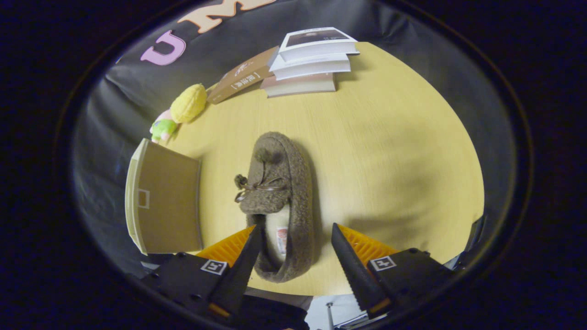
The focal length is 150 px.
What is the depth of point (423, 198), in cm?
15.6
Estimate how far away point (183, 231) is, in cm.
23.8
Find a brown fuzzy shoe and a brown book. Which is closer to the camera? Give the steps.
Brown fuzzy shoe: at (274, 198), depth ≈ 15.6 cm
Brown book: at (249, 72), depth ≈ 28.7 cm
Depths: 15.6 < 28.7
Closer to the camera: brown fuzzy shoe
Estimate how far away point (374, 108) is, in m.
0.228
